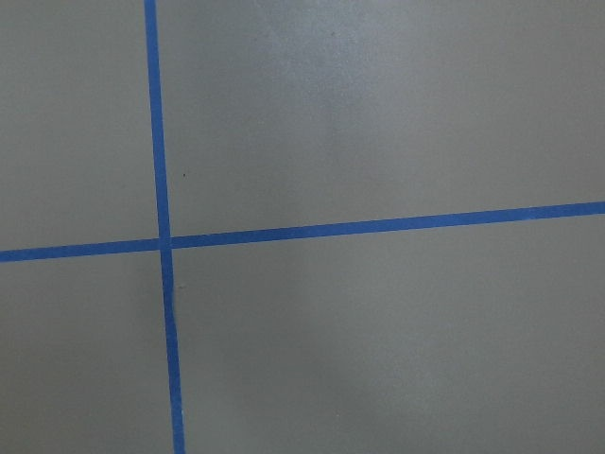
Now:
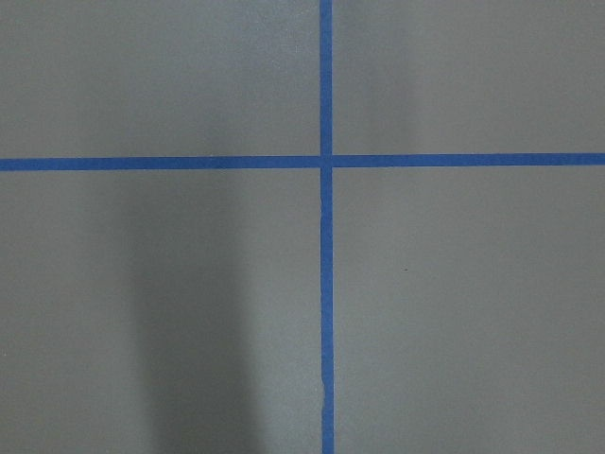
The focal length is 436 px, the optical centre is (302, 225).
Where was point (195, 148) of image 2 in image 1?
[510, 200]
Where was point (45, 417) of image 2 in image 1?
out of view
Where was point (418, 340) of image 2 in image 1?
out of view
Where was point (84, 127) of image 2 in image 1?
[400, 187]
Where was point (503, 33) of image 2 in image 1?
out of view
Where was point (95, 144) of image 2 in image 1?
[411, 203]
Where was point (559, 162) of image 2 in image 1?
out of view
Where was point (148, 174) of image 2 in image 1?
[466, 228]
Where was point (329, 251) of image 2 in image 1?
out of view
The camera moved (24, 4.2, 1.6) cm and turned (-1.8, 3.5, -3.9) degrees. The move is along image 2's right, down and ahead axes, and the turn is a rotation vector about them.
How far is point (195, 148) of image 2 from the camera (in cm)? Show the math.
Match in image 1: (510, 200)
Lens distortion: small
Corrected for the turn = (510, 200) rotated by (1.8, -3.5, 3.9) degrees = (480, 200)
Shift in x = 480 − 195 = 285 px
Pixels from centre = 480 − 302 = 178 px
Depth = (focal length × move right − pixels from centre × move ahead) ÷ shift = (436 × 24 − 178 × 1.6) ÷ 285 = (10464 − 284.8) ÷ 285 = 10179.2 ÷ 285 = 35.7 cm
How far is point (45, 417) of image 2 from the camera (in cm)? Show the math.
Match in image 1: out of view, so can't triangulate
Estimated depth ≈ 36.2 cm
